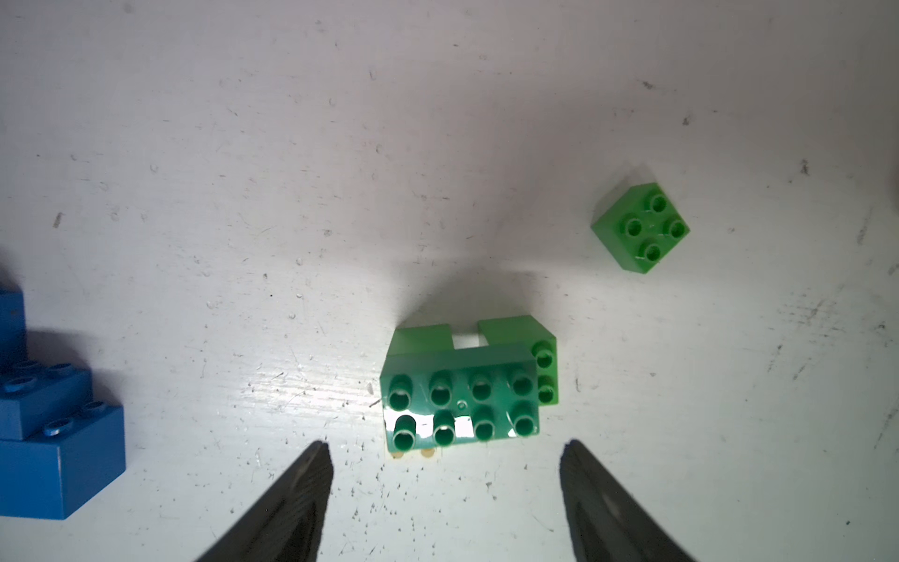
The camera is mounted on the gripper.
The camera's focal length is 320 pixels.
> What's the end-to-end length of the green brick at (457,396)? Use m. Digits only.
0.061
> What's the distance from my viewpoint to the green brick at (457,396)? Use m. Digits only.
0.124
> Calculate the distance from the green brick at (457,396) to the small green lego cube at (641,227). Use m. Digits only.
0.120
